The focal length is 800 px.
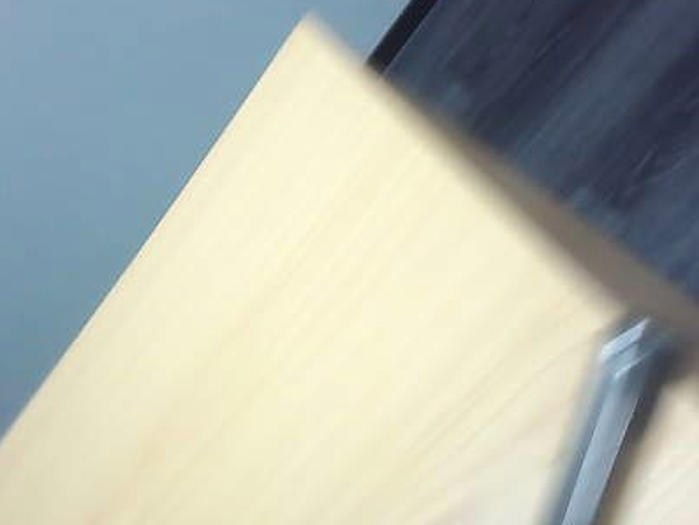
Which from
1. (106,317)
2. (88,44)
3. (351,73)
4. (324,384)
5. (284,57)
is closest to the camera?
(324,384)

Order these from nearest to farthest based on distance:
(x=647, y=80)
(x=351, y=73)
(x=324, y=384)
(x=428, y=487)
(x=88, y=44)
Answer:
(x=428, y=487) → (x=324, y=384) → (x=351, y=73) → (x=647, y=80) → (x=88, y=44)

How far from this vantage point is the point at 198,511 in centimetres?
43.7

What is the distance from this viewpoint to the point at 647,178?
125.5 centimetres

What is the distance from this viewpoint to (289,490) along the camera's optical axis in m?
0.389

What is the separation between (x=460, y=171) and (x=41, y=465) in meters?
0.425

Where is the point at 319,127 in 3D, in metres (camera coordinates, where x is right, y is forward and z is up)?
(-0.019, 0.496, 0.083)

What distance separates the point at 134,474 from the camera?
50.4 cm

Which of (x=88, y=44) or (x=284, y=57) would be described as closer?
(x=284, y=57)

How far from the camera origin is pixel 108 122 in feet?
5.056

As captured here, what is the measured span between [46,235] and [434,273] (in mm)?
1411

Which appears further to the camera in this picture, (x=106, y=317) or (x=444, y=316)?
(x=106, y=317)

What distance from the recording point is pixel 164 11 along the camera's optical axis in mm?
1473

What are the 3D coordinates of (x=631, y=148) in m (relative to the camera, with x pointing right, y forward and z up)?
(0.445, 1.296, 0.179)

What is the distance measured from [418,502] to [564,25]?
4.365 ft

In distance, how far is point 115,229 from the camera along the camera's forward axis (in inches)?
65.89

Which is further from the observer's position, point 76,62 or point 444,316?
point 76,62

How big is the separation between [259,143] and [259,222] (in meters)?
0.069

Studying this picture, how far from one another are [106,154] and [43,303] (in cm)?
38.0

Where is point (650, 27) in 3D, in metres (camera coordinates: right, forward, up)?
(0.493, 1.353, 0.385)

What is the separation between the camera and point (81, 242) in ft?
5.447

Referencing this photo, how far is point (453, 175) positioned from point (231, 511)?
0.208 metres

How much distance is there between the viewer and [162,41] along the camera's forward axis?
58.99 inches
